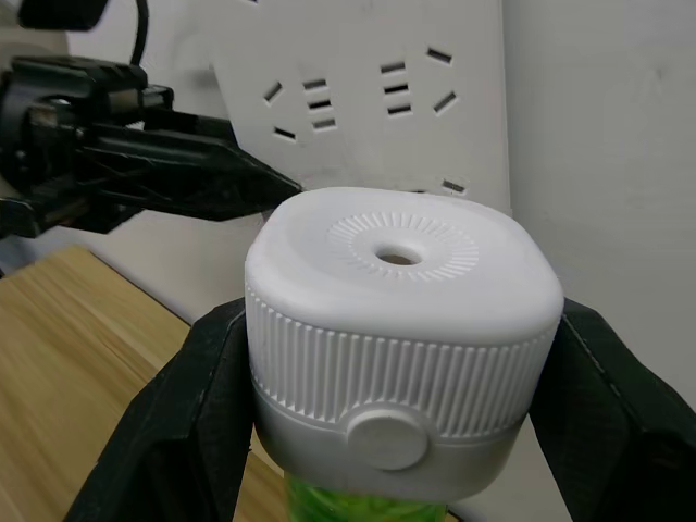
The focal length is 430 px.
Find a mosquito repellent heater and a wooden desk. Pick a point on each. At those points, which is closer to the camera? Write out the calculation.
Mosquito repellent heater: pixel (401, 327), depth: about 6.2 cm
Wooden desk: pixel (65, 358), depth: about 44.1 cm
Depths: 6.2 < 44.1
Answer: mosquito repellent heater
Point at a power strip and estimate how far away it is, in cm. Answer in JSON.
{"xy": [370, 87], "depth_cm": 13.2}
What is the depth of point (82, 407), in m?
0.395
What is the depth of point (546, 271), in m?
0.077
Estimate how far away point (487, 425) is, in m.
0.071
